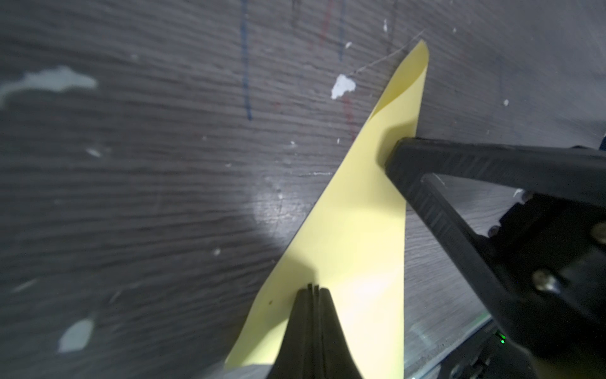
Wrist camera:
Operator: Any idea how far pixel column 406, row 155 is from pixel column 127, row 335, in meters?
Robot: 0.106m
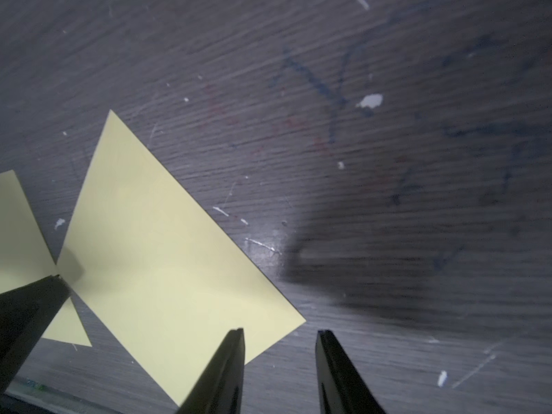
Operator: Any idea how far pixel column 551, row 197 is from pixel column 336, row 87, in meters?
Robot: 0.077m
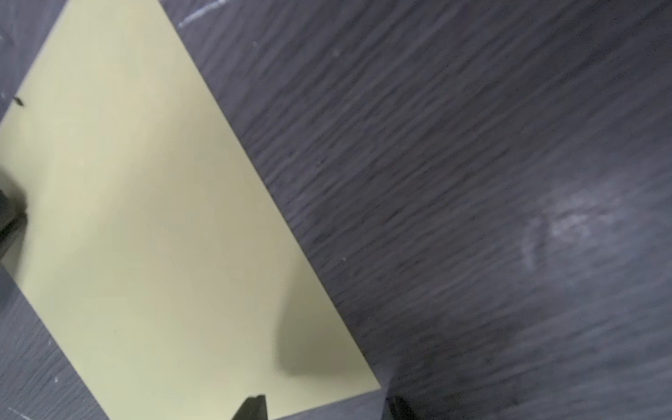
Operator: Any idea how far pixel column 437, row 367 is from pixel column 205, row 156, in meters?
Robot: 0.088m
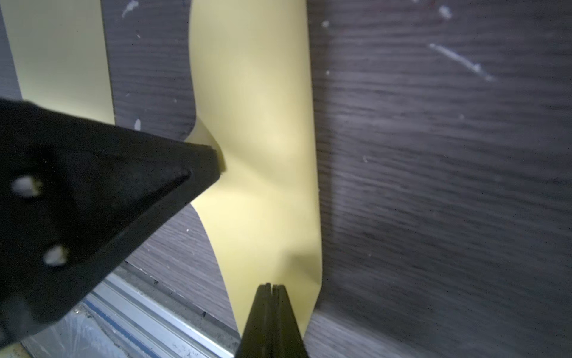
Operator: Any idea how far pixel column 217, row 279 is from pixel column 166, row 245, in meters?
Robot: 0.047m
